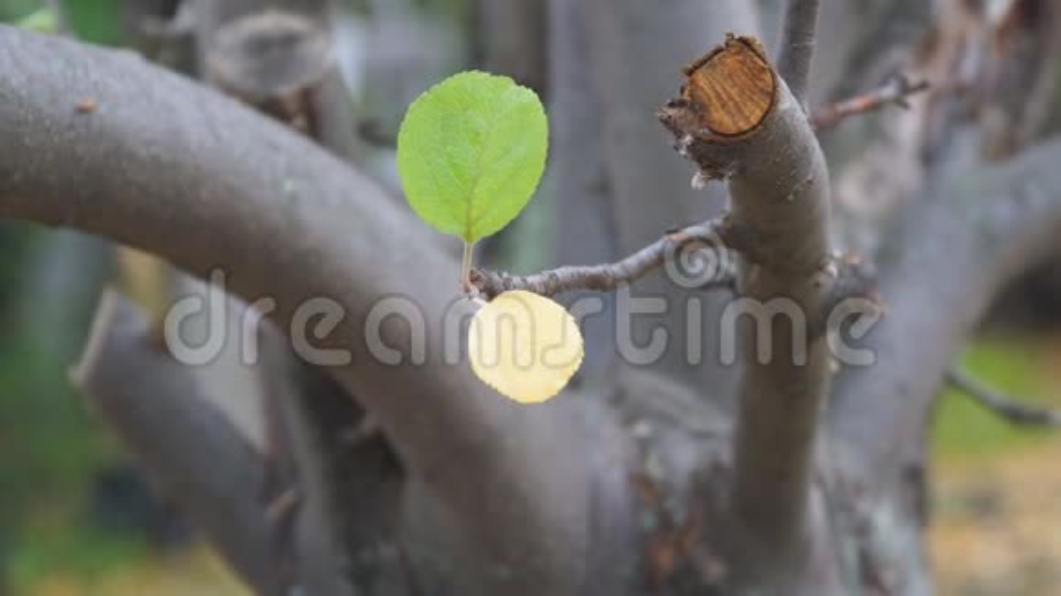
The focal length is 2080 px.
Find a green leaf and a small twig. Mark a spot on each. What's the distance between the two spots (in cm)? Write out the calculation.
Green leaf: pixel (472, 154), depth ≈ 52.7 cm
Small twig: pixel (619, 269), depth ≈ 59.1 cm
Gap in the image plane ≈ 4.9 cm
Depth gap = 59.1 - 52.7 = 6.4 cm
Straight-line distance = √(gap in the image plane² + depth gap²) = √(4.9² + 6.4²) = 8.1 cm
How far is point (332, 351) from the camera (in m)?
0.730
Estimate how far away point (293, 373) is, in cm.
86.9
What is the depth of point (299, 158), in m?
0.714
